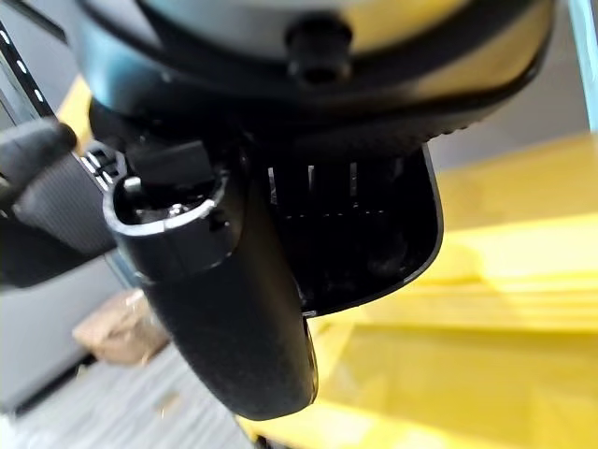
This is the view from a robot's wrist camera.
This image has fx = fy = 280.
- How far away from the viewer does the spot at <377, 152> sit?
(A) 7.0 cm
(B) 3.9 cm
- A
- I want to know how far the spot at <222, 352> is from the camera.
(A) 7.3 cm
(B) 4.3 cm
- A
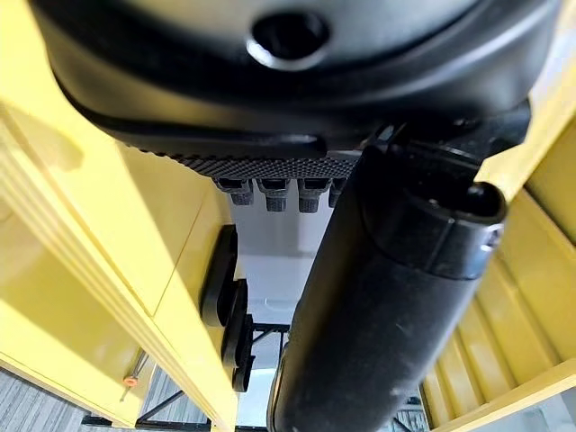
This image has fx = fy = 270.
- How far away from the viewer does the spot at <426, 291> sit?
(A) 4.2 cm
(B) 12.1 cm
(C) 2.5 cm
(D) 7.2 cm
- D
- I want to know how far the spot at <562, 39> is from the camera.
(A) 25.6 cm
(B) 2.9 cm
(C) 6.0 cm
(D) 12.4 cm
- D
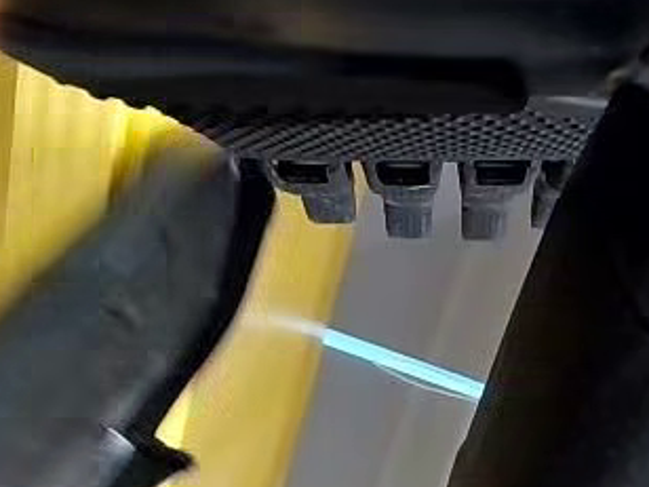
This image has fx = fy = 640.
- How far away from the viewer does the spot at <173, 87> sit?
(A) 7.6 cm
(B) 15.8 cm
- A
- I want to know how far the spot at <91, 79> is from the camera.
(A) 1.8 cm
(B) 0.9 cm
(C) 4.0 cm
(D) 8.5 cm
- D
